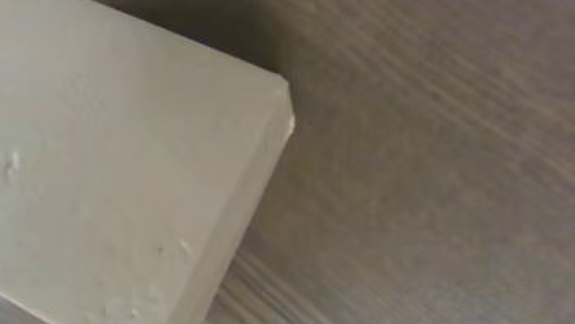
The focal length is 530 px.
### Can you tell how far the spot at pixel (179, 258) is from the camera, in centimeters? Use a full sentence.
The estimated depth of the spot at pixel (179, 258) from the camera is 22.1cm.

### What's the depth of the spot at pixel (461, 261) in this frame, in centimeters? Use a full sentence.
From where the picture was taken, the spot at pixel (461, 261) is about 31.8cm away.

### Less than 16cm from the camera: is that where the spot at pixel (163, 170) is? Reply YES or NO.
NO

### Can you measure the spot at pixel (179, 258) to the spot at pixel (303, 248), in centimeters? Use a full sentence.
The direct distance between the spot at pixel (179, 258) and the spot at pixel (303, 248) works out to 11.7cm.

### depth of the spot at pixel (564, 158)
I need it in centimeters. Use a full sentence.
The distance between the lens and the spot at pixel (564, 158) is 32.3cm.

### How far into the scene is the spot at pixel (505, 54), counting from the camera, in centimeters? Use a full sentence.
The camera sees the spot at pixel (505, 54) at a depth of 33.2cm.

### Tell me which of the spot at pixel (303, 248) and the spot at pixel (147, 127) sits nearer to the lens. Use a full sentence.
The spot at pixel (303, 248) and the spot at pixel (147, 127) differ in depth, and the closer of them is the spot at pixel (147, 127).

